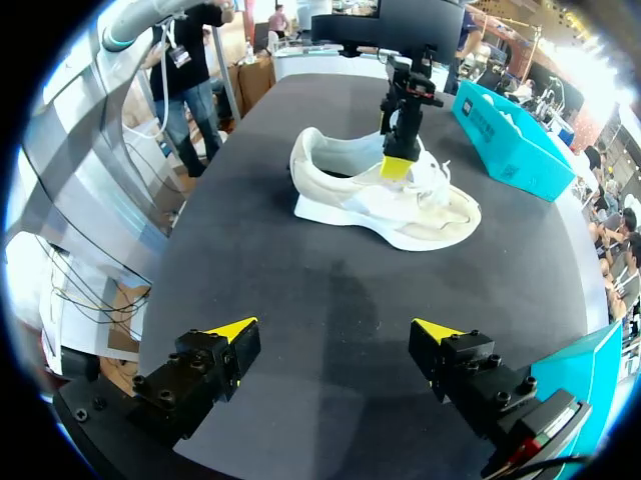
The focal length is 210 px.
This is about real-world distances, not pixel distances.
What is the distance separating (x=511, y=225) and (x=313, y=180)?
0.40 metres

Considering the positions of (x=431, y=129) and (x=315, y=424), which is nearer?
(x=315, y=424)

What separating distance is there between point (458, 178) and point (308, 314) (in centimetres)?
38.6

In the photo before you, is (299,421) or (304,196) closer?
(299,421)

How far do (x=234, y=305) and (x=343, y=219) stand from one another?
189 millimetres

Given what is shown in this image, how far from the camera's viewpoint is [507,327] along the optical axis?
0.23m

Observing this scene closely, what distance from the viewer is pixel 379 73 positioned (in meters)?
1.01

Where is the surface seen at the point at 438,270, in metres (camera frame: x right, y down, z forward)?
(0.149, 0.035, 0.277)

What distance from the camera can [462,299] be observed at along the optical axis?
0.26 meters

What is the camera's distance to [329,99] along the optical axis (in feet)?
1.70

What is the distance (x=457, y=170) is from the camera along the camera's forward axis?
382 mm

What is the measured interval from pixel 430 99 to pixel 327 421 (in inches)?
12.63

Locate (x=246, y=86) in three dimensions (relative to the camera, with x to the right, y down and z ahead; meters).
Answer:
(-0.828, -1.507, 1.432)

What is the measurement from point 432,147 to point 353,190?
0.32 m

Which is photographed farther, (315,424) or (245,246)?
(245,246)

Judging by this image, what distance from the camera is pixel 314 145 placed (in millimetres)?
253

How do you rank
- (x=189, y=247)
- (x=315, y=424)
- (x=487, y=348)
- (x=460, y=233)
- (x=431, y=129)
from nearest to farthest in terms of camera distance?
(x=487, y=348) → (x=315, y=424) → (x=460, y=233) → (x=189, y=247) → (x=431, y=129)

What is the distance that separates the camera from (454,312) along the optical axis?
24.8cm

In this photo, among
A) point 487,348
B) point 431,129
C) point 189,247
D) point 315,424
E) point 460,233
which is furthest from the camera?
point 431,129

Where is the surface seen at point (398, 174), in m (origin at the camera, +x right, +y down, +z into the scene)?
(0.058, -0.065, 0.178)

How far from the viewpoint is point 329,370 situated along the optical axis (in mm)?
216

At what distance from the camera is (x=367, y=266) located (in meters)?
0.28

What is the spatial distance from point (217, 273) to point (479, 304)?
1.266 ft
